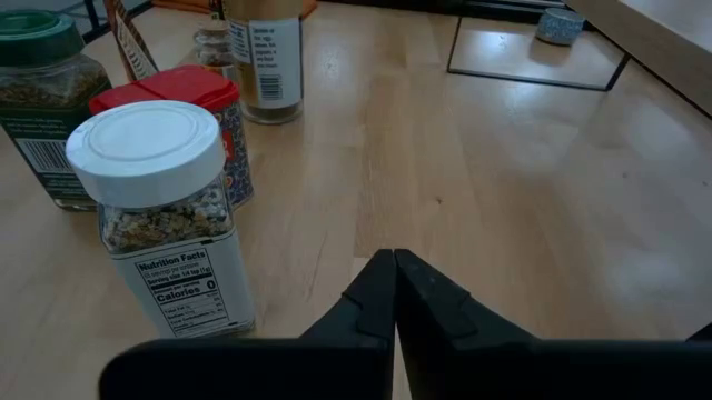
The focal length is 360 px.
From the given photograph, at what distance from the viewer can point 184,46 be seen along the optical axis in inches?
16.94

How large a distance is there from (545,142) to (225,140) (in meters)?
0.287

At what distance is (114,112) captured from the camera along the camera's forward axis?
0.401 feet

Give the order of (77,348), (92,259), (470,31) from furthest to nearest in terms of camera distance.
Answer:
(470,31)
(92,259)
(77,348)

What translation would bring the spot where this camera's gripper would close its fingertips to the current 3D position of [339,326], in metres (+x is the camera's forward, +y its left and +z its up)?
(-0.048, 0.014, -0.003)

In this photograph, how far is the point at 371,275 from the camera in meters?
0.085

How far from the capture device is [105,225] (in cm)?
11.3

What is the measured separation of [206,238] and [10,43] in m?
0.139

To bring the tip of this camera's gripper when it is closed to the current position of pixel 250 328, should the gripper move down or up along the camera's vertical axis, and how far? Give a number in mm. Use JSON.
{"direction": "down", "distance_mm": 44}

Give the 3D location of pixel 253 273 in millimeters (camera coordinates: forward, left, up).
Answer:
(205, 60, -41)

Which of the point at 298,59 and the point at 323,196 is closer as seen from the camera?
the point at 323,196

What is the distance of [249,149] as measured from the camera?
0.952 ft

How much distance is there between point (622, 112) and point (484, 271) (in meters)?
0.323

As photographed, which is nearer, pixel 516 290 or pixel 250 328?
pixel 250 328

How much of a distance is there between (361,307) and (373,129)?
27.5 centimetres

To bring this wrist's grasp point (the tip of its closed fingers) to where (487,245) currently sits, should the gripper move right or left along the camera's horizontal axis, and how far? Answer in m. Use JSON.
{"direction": "right", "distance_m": 0.075}

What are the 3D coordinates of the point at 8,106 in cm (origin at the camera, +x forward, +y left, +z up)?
(17.6, 17.2, 4.7)

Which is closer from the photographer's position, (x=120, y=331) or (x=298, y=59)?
(x=120, y=331)

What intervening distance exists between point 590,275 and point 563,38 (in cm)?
47.1

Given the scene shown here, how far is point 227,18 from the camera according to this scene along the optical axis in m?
0.265

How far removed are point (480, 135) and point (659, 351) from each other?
326 millimetres

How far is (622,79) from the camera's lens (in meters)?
0.482

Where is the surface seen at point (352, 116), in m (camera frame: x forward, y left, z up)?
(0.343, 0.006, 0.081)

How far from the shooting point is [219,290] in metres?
0.146

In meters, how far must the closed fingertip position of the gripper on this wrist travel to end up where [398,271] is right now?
0.022

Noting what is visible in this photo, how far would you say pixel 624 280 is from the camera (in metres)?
0.226

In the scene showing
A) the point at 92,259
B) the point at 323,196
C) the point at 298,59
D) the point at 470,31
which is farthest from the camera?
the point at 470,31
